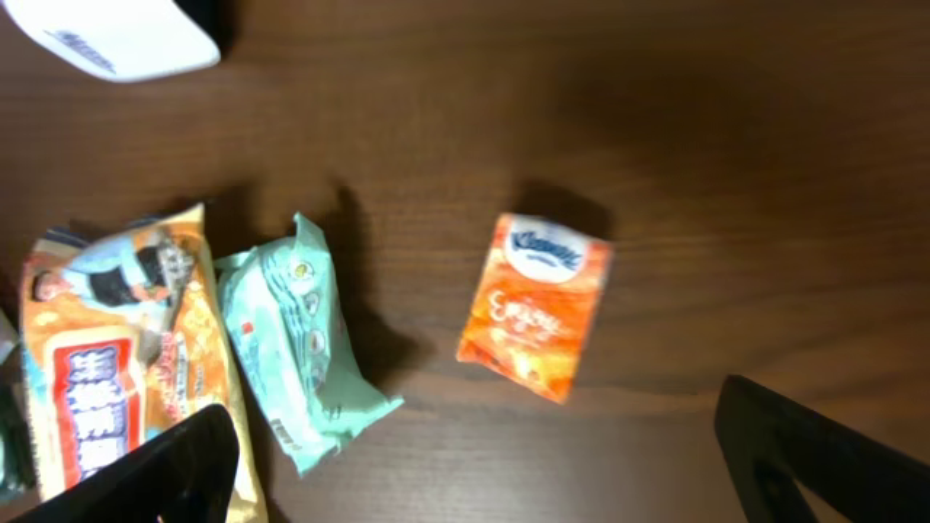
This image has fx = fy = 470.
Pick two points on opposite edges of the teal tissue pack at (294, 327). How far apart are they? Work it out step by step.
Actual size ≈ 10.5 cm
Opposite edges: (257, 247), (348, 440)
Size in pixels = √((348 - 257)² + (440 - 247)²) = 213 px
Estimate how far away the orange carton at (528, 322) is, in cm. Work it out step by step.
Actual size ≈ 7.2 cm
Opposite edges: (511, 378), (559, 226)
Size in pixels = √((559 - 511)² + (378 - 226)²) = 159 px
Distance = focal length × actual size / size in pixels = 470 × 7.2 / 159 = 21.3 cm
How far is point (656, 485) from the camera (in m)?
0.227
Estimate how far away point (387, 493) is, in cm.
25.2
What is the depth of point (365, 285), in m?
0.258
